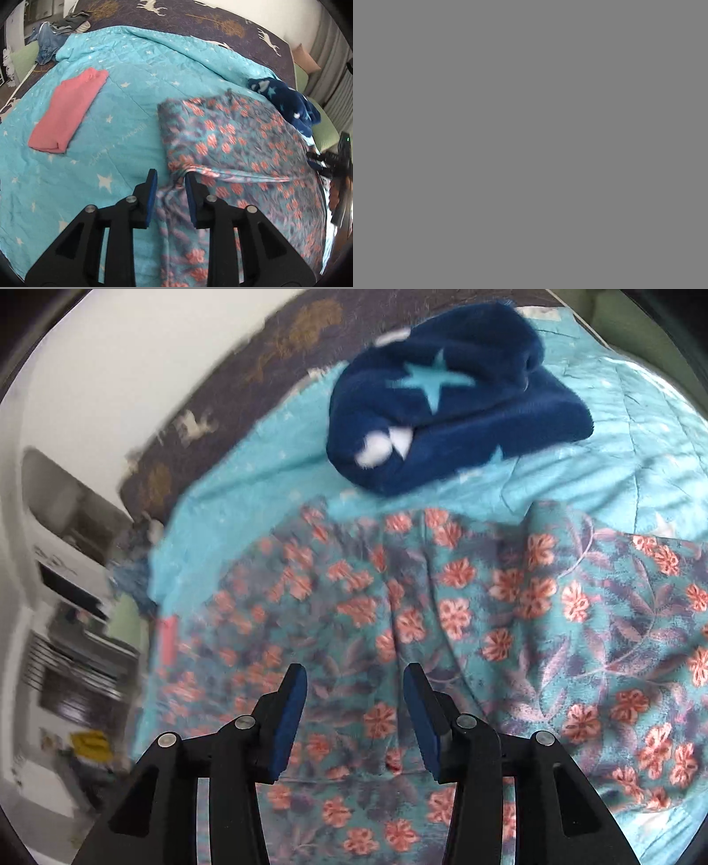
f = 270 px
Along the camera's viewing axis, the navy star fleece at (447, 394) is 131mm out.
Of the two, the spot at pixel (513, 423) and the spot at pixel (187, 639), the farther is the spot at pixel (187, 639).
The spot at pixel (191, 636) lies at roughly 308mm from the camera.
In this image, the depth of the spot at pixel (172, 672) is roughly 308mm.
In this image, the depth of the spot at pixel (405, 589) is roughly 149mm.
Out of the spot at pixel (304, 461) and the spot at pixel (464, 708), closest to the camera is the spot at pixel (464, 708).
